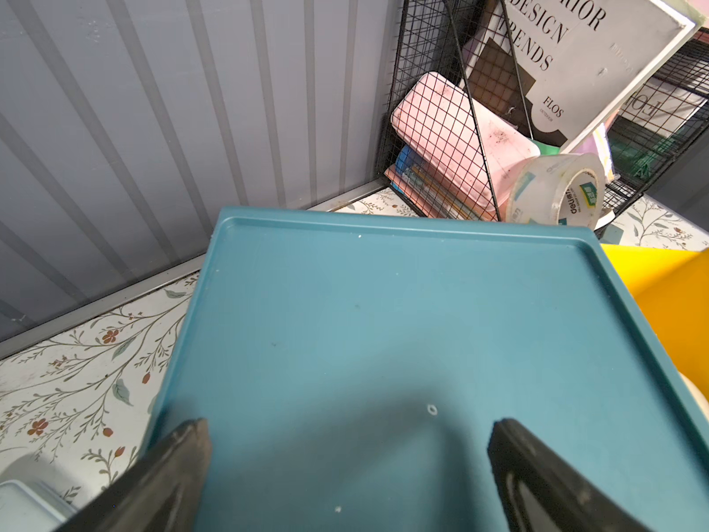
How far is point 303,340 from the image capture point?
11.8 cm

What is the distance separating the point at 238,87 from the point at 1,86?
0.178 meters

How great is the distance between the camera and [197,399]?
4.01 inches

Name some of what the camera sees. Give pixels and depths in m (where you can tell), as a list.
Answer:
- clear tape roll (560, 188)
- black wire rack (428, 138)
- teal cabinet (380, 323): 0.125 m
- white book (589, 59): 0.298 m

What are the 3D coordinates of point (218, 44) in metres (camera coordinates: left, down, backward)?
(0.127, -0.193, -0.271)

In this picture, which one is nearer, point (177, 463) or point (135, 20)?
point (177, 463)

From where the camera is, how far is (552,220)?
31.0 centimetres

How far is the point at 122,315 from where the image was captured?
35.7 cm

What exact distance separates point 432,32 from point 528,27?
4.43 inches

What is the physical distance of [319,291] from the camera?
0.131 meters

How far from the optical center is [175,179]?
33.5 centimetres

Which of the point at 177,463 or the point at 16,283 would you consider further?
the point at 16,283

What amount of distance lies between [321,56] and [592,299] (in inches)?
13.30

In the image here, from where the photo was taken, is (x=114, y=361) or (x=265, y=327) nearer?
(x=265, y=327)

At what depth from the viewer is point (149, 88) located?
0.879 feet

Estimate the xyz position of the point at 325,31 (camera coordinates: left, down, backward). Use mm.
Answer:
(32, -237, -319)

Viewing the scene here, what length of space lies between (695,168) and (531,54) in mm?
427

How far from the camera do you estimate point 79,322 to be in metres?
0.345
